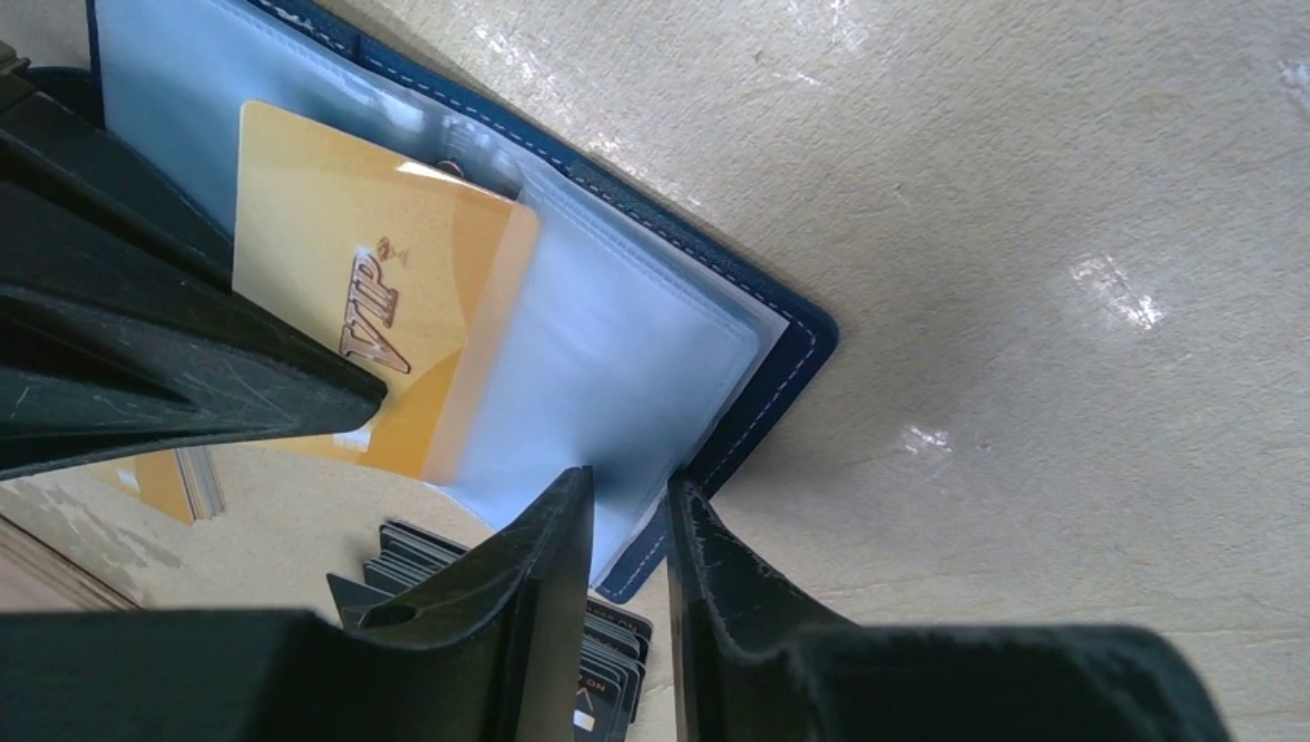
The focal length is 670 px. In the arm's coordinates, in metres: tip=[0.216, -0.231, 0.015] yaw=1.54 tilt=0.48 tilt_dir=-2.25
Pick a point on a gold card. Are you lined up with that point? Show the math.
Gold card: pixel (383, 251)
Where the gripper would land: (629, 485)
Gap right in the image: about -0.049 m
Gap up in the image: about 0.050 m
Image right, in the arm's axes = (cos(yaw), sin(yaw)) = (cos(1.54), sin(1.54)) = (0.031, 1.000)
Image up, in the arm's axes = (-sin(yaw), cos(yaw)) = (-1.000, 0.031)
Move = gap right * image right + gap up * image up = -0.049 * (0.031, 1.000) + 0.050 * (-1.000, 0.031) = (-0.052, -0.047) m
New position = tip + move = (0.216, -0.231) + (-0.052, -0.047) = (0.164, -0.278) m
Length of the move = sqrt((-0.052)^2 + (-0.047)^2) = 0.070 m
Lined up (within 0.02 m)? 0.070 >= 0.02, so no
